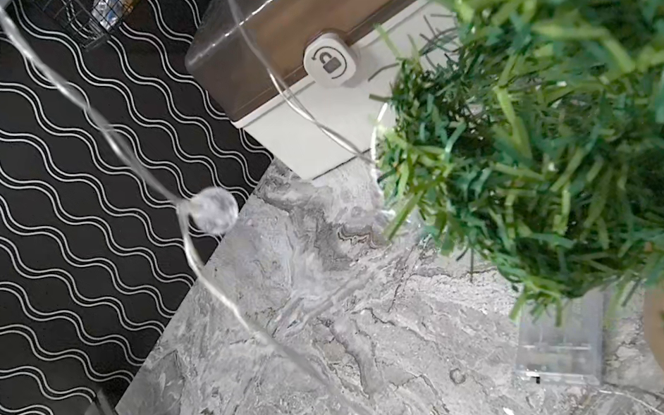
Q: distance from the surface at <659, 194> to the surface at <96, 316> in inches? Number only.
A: 29.1
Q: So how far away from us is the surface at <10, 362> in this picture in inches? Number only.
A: 25.6
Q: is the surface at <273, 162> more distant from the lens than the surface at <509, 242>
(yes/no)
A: Yes
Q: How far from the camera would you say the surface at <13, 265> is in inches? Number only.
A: 25.2
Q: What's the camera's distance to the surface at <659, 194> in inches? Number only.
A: 5.4
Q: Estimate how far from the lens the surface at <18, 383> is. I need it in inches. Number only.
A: 25.9
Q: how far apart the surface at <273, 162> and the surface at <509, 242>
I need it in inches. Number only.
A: 26.4
